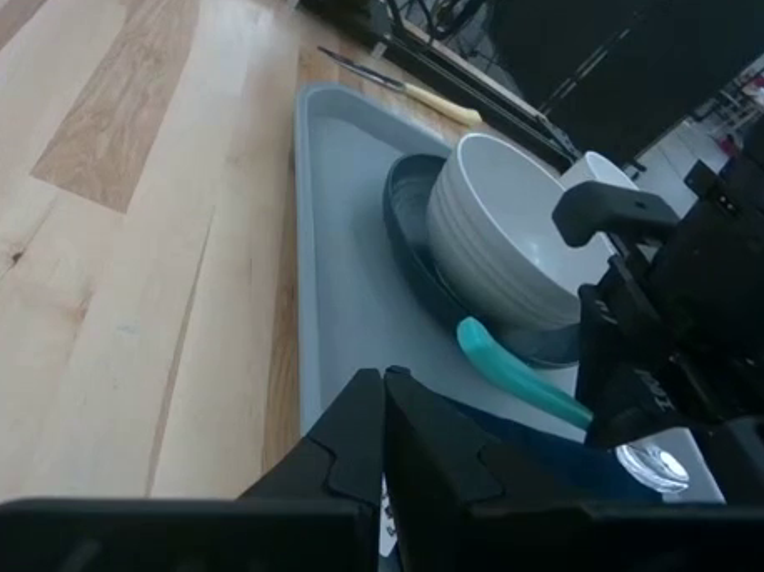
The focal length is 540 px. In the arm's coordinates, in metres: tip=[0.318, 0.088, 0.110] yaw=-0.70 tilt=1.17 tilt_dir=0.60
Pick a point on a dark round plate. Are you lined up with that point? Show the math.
Dark round plate: pixel (414, 242)
Going straight down, the gripper lands at: (162, 548)
Offset right in the image ≈ 0.127 m
Offset up in the image ≈ 0.217 m
Image right, in the arm's axes = (cos(yaw), sin(yaw)) = (cos(-0.70), sin(-0.70)) = (0.765, -0.644)
Image up, in the arm's axes = (-sin(yaw), cos(yaw)) = (0.644, 0.765)
Move = offset right × image right + offset up × image up = 0.127 × (0.765, -0.644) + 0.217 × (0.644, 0.765) = (0.237, 0.084) m
Target = tip + move = (0.318, 0.088) + (0.237, 0.084) = (0.555, 0.172) m
Length of the move = √(0.237² + 0.084²) = 0.251 m
Lined up (within 0.02 m)? 0.251 ≥ 0.02, so no
